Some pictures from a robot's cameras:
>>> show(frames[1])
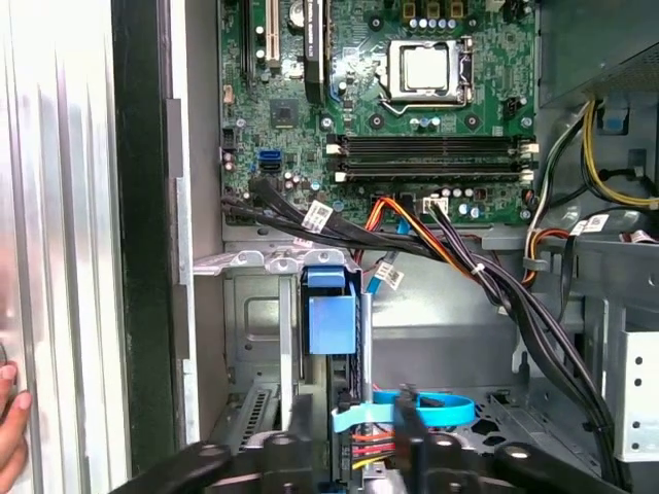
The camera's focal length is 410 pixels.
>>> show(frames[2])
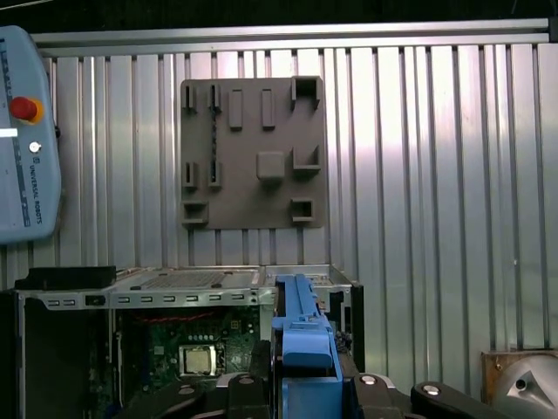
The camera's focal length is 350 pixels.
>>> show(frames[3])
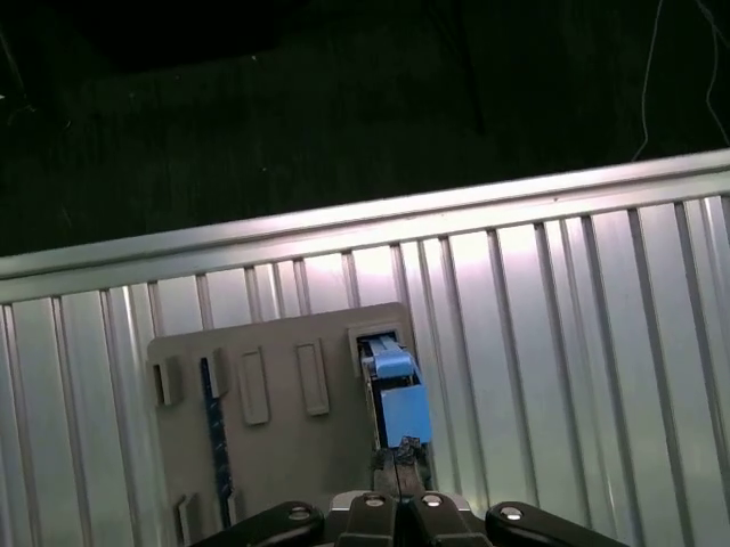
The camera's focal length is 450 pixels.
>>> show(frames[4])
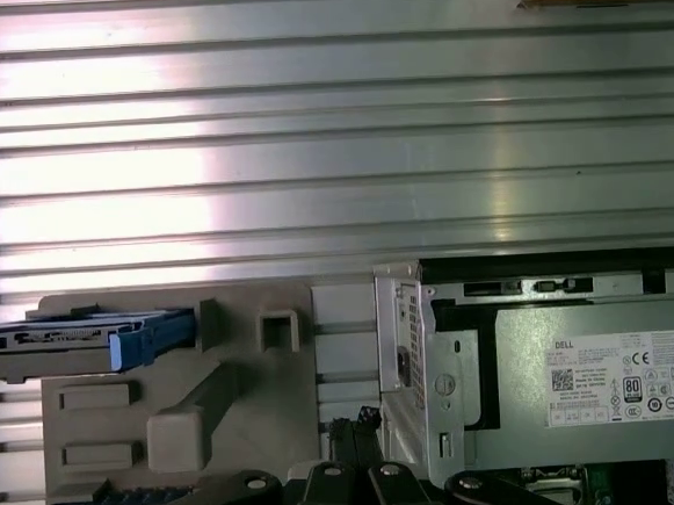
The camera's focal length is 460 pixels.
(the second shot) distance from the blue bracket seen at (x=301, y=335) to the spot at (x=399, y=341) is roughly 17 inches
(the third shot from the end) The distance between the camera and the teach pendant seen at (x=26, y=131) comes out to 18 inches.
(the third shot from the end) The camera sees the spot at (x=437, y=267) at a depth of 20 inches.
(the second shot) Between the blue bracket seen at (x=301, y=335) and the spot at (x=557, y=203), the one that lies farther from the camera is the spot at (x=557, y=203).
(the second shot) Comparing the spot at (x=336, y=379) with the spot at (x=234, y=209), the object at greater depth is the spot at (x=234, y=209).
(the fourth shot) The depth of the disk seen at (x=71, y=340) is 8 inches.
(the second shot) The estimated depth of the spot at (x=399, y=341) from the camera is 20 inches.
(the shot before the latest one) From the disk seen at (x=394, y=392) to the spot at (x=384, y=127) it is 42 inches.
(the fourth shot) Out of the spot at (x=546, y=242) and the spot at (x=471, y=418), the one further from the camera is the spot at (x=546, y=242).
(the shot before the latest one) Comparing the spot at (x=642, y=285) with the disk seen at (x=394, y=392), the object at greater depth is the spot at (x=642, y=285).
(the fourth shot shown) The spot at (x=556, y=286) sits 8 inches from the camera.
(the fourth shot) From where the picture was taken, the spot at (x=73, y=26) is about 15 inches away.
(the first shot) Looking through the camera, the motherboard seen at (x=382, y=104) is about 12 inches away.
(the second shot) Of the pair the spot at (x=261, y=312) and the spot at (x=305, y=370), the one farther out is the spot at (x=261, y=312).
